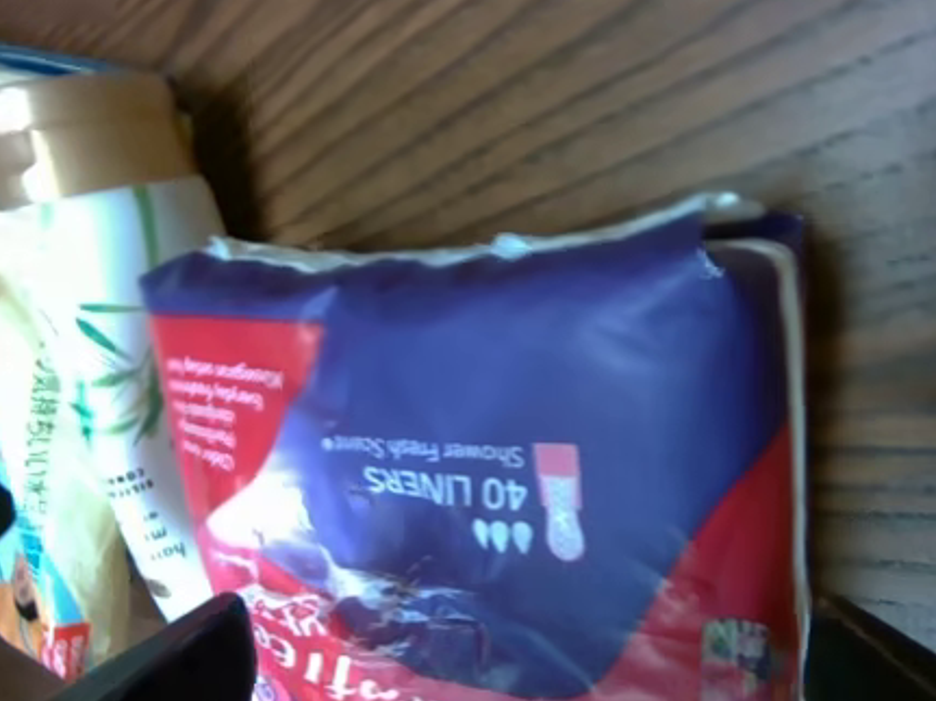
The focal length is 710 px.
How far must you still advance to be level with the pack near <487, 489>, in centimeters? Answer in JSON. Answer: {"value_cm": 1.2}
